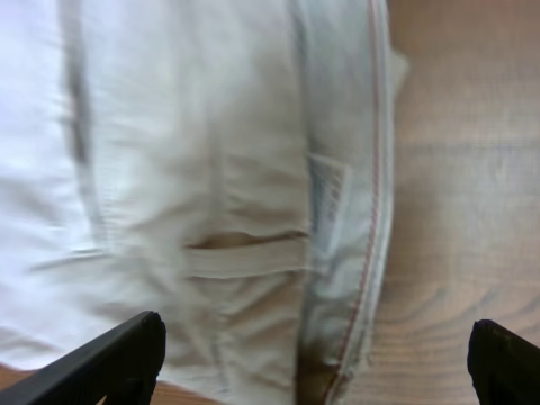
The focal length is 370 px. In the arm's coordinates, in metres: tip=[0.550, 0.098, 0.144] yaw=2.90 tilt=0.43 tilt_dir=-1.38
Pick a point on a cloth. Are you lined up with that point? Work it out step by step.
Cloth: pixel (174, 141)
Spot straight below the gripper: (340, 283)
Gap right in the image ≈ -0.072 m
Gap up in the image ≈ 0.055 m
Image right, in the arm's axes = (cos(yaw), sin(yaw)) = (cos(2.90), sin(2.90)) = (-0.971, 0.239)
Image up, in the arm's axes = (-sin(yaw), cos(yaw)) = (-0.239, -0.971)
Move = gap right × image right + gap up × image up = -0.072 × (-0.971, 0.239) + 0.055 × (-0.239, -0.971) = (0.057, -0.071) m
Target = tip + move = (0.550, 0.098) + (0.057, -0.071) = (0.607, 0.027) m
Length of the move = √(0.057² + (-0.071)²) = 0.091 m
Lined up (within 0.02 m)? 0.091 ≥ 0.02, so no
